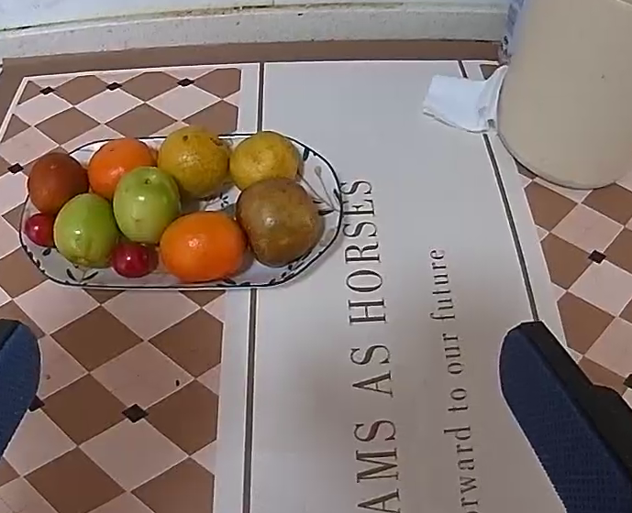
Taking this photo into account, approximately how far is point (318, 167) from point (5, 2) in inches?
16.83

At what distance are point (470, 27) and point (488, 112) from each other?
148 mm

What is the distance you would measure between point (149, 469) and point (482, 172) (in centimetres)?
38.4

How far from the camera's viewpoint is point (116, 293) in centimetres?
44.3

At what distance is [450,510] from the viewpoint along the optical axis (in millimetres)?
357

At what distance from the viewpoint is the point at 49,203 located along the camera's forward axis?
43.3cm

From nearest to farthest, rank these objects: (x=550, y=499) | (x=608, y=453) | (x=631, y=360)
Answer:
(x=608, y=453), (x=550, y=499), (x=631, y=360)

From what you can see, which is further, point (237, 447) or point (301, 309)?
point (301, 309)

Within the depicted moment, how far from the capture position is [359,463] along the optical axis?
0.376 metres

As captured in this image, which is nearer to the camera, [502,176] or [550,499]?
[550,499]

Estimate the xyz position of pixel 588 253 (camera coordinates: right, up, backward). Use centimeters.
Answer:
(24.3, -0.5, -46.6)

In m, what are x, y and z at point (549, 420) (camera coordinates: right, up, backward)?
(0.044, -0.032, -0.098)

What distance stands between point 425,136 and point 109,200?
11.87 inches

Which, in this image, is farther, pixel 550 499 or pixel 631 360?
pixel 631 360

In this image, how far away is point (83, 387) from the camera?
39.8 cm

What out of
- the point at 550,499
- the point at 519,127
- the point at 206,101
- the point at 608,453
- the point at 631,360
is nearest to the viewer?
the point at 608,453

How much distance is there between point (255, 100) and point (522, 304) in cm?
33.1

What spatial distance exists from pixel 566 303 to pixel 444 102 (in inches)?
9.46

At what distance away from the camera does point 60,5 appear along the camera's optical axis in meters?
0.557

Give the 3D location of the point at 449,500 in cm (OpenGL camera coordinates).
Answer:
(9.3, -17.1, -36.1)

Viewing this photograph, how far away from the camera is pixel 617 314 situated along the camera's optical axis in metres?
0.433

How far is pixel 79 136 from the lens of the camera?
53.6 centimetres

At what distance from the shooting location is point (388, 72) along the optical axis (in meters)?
0.589
